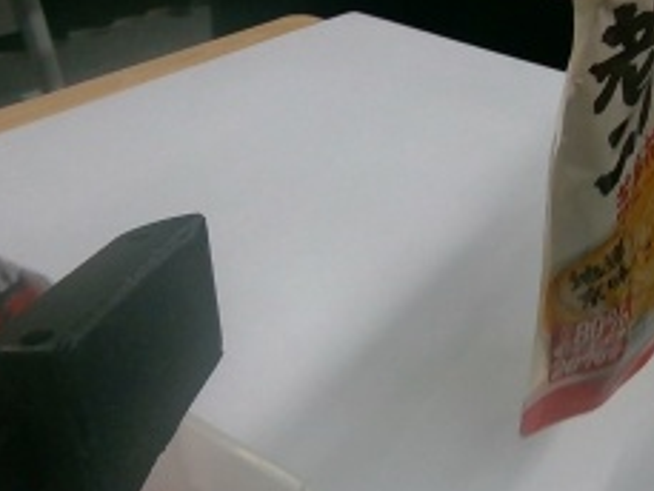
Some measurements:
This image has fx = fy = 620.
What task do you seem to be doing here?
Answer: I seem to be handling packaged goods at a table, perhaps about to pick up the package on the right.
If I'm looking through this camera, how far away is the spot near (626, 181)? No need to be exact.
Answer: It's 141 mm away.
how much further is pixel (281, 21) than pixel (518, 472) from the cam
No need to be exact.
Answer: Approximately 470 mm.
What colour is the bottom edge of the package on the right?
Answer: The bottom edge of the package is pinkish red.
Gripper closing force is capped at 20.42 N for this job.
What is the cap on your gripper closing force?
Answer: 20.42 N
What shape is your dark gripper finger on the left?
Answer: Blocky, with a slanted, angular tip
